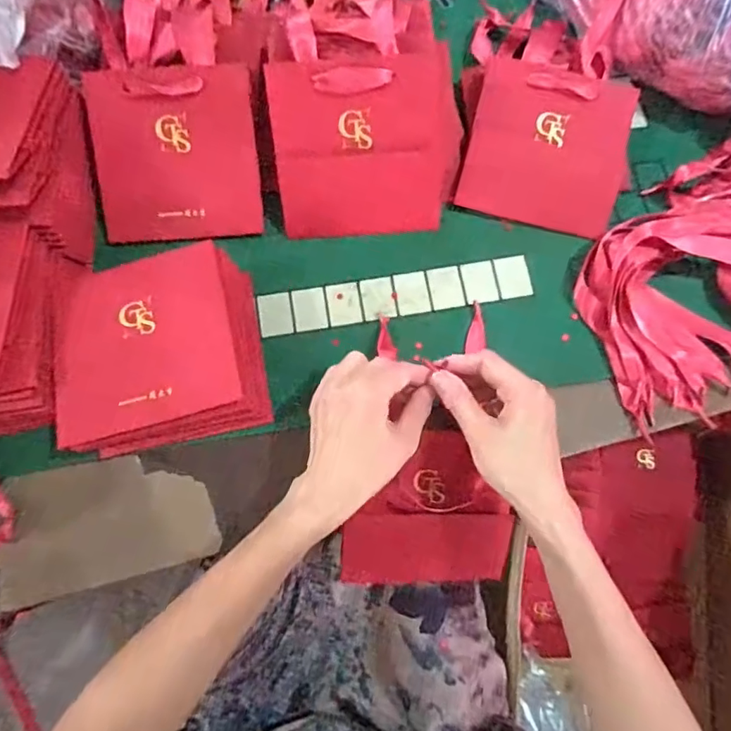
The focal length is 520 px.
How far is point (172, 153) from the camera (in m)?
0.448
